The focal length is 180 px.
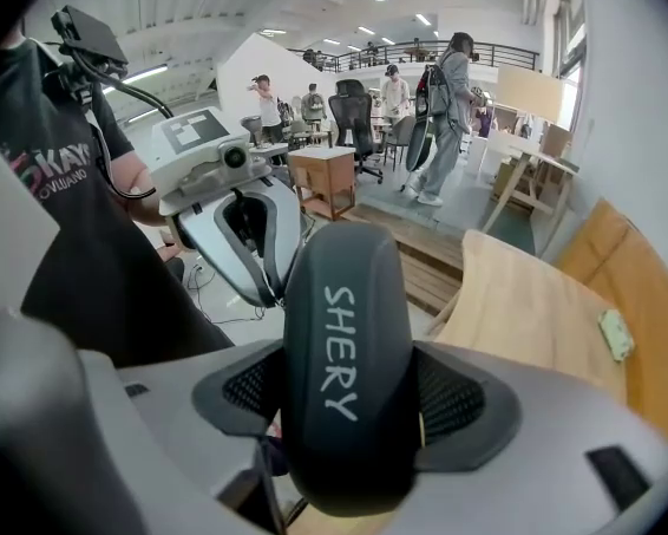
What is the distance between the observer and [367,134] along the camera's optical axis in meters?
1.49

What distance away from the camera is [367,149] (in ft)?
5.24

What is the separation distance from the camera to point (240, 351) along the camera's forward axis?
8.7 centimetres

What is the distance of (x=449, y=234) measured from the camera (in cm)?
129.1

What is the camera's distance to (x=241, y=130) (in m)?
0.13

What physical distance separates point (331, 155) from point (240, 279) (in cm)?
156.2

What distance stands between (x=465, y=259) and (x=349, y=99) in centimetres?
176.6

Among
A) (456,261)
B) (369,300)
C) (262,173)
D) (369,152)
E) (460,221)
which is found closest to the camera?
(369,300)

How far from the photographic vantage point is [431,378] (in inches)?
3.06

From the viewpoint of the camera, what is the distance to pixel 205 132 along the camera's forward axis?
0.11 meters

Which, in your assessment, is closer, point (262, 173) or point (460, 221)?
point (262, 173)

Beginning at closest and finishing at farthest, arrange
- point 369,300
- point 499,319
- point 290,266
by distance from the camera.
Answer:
point 369,300, point 290,266, point 499,319

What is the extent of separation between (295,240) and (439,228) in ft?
5.13

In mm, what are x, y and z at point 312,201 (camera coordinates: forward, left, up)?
(2002, 264, 775)

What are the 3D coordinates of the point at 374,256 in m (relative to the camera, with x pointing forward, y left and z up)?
(0.100, -0.023, 0.006)

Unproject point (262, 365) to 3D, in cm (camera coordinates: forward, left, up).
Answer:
(8.5, 3.8, -5.1)

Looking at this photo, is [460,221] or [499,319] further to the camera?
[460,221]

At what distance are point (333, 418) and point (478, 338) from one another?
39.1 centimetres

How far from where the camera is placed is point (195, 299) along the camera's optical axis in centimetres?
133.5

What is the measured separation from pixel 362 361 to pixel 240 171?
0.17m

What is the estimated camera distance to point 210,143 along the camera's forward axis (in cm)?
11.2

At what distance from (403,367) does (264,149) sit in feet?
8.84
